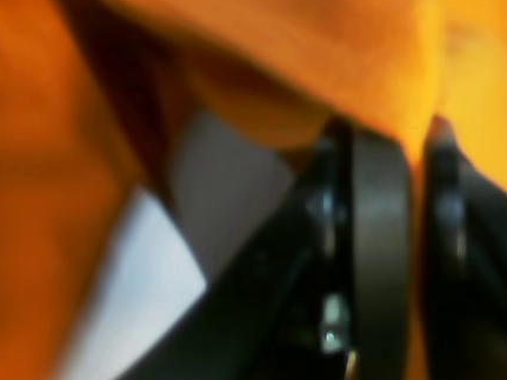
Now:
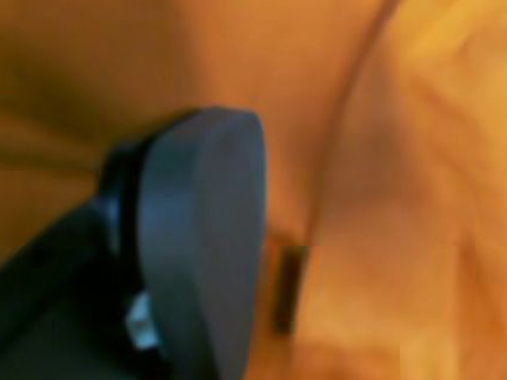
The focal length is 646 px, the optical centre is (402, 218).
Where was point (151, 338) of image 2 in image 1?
on the gripper
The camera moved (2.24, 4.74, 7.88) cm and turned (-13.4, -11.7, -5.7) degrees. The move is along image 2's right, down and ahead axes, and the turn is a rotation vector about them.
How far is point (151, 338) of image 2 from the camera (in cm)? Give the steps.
Match in image 1: it moves with the camera, so can't triangulate
Depth by eye: about 8.7 cm
